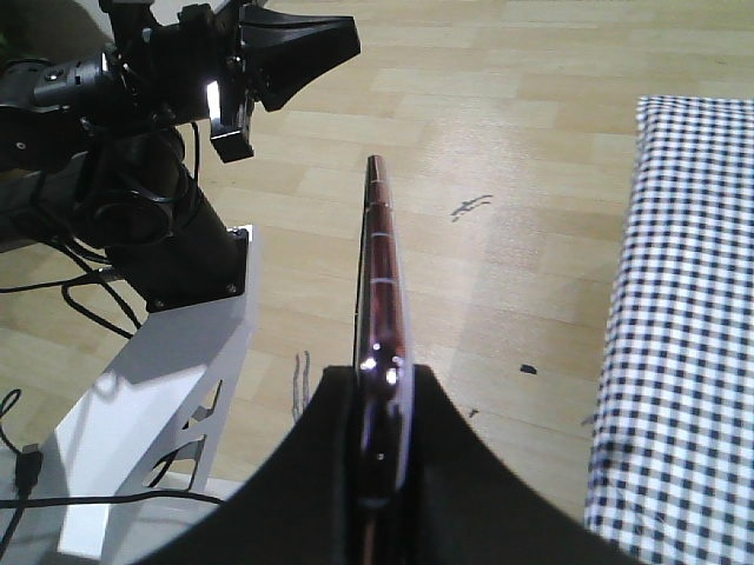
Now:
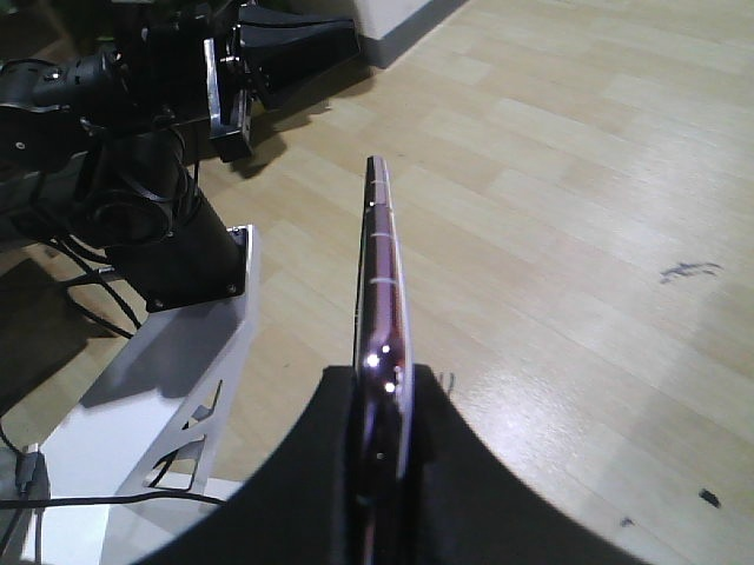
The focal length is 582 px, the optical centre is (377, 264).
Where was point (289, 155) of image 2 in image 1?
hidden
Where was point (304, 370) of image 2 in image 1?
hidden
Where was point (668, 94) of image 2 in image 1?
[421, 75]
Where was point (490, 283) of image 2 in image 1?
[319, 264]
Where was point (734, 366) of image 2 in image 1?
[520, 266]
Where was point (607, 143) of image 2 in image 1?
[384, 125]
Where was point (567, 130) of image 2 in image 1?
[349, 123]
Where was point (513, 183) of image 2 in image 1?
[316, 177]
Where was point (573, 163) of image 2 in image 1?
[361, 148]
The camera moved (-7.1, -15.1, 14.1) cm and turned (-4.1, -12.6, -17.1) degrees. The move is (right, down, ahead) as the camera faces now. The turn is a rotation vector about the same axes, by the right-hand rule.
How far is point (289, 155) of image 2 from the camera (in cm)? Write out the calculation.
Match in image 1: hidden, so can't triangulate
Estimated depth: about 188.2 cm
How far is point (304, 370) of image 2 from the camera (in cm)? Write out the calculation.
Match in image 1: hidden, so can't triangulate
Estimated depth: about 139.7 cm
